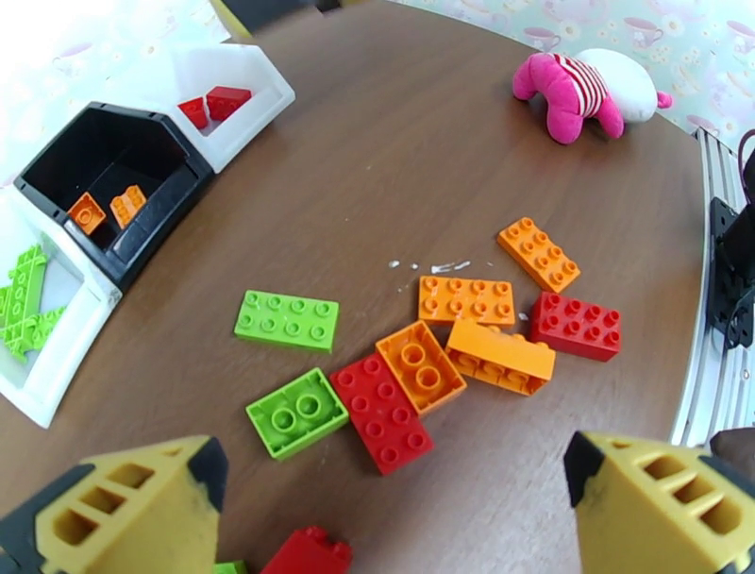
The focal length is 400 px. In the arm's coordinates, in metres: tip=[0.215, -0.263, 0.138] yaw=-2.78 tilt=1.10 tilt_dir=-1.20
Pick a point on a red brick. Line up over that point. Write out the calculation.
Red brick: at (307, 556)
Where the gripper would land: (390, 497)
Gap right in the picture ≈ -0.040 m
Gap up in the picture ≈ -0.035 m
Picture right, in the arm's axes = (cos(yaw), sin(yaw)) = (cos(-2.78), sin(-2.78)) = (-0.935, -0.354)
Picture up, in the arm's axes = (-sin(yaw), cos(yaw)) = (0.354, -0.935)
Move = gap right × picture right + gap up × picture up = -0.040 × (-0.935, -0.354) + (-0.035) × (0.354, -0.935) = (0.025, 0.047) m
New position = tip + move = (0.215, -0.263) + (0.025, 0.047) = (0.240, -0.216) m
Length of the move = √(0.025² + 0.047²) = 0.053 m
Lined up before the move (within 0.02 m)? 0.053 ≥ 0.02, so no
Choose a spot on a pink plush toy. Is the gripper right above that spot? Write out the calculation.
Pink plush toy: at (586, 84)
Where the gripper would land: (390, 497)
Gap right in the picture ≈ 0.211 m
Gap up in the picture ≈ 0.348 m
Picture right, in the arm's axes = (cos(yaw), sin(yaw)) = (cos(-2.78), sin(-2.78)) = (-0.935, -0.354)
Picture up, in the arm's axes = (-sin(yaw), cos(yaw)) = (0.354, -0.935)
Move = gap right × picture right + gap up × picture up = 0.211 × (-0.935, -0.354) + 0.348 × (0.354, -0.935) = (-0.074, -0.400) m
New position = tip + move = (0.215, -0.263) + (-0.074, -0.400) = (0.141, -0.663) m
Length of the move = √((-0.074)² + (-0.400)²) = 0.407 m
Lined up (within 0.02 m)? 0.407 ≥ 0.02, so no
